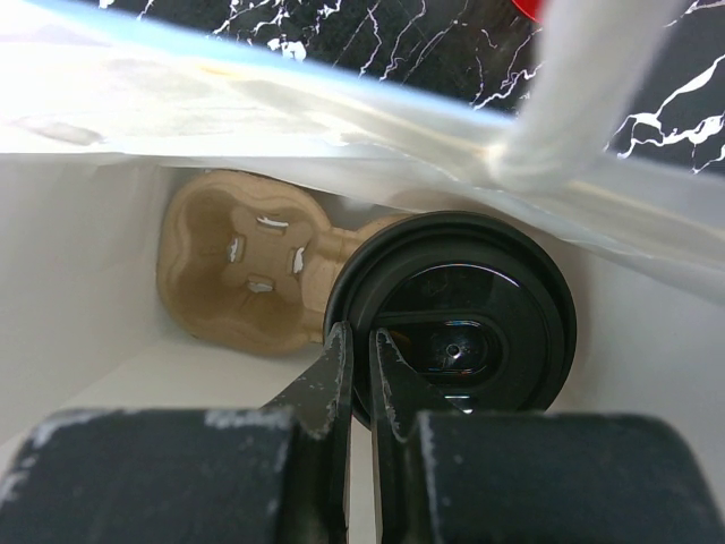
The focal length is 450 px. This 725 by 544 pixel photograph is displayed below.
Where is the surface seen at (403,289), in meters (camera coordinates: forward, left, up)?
(0.148, -0.012, -0.004)

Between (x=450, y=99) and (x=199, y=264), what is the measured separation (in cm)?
18.7

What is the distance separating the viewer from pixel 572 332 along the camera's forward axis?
155 millimetres

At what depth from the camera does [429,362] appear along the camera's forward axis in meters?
0.154

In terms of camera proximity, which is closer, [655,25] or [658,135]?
[655,25]

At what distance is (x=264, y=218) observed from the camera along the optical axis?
11.69 inches

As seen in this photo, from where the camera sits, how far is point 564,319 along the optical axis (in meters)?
0.156

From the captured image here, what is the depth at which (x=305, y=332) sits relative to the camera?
27.7 cm

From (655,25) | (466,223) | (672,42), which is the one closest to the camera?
(466,223)

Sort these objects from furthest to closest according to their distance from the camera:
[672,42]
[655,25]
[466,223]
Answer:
[672,42]
[655,25]
[466,223]

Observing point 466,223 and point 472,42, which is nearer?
point 466,223

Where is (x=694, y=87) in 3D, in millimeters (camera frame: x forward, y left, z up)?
(260, -194, 112)

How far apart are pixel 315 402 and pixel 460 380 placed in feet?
0.270

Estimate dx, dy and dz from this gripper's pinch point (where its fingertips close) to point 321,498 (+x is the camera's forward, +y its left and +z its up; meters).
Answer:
(-0.086, 0.005, -0.012)

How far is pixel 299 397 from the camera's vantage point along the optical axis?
0.287 ft

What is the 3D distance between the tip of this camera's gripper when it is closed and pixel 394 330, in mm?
11

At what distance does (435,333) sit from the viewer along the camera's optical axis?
0.151 meters

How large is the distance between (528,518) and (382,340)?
0.099 m

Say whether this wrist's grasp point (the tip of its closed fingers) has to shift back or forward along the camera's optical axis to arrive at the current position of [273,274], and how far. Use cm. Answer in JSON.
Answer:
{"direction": "forward", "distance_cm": 15.9}

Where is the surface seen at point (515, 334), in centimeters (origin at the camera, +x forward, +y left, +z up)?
(15.0, -5.0, -2.0)

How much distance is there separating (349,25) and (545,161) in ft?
0.475

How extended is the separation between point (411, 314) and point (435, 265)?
1.8 centimetres

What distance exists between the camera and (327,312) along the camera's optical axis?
0.151 metres

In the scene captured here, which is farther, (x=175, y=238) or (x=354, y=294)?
(x=175, y=238)

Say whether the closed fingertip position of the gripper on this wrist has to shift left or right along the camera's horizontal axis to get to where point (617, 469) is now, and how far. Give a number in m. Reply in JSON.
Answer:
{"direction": "right", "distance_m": 0.020}

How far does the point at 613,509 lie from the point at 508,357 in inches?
4.91

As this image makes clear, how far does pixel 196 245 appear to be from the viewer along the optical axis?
27.3cm
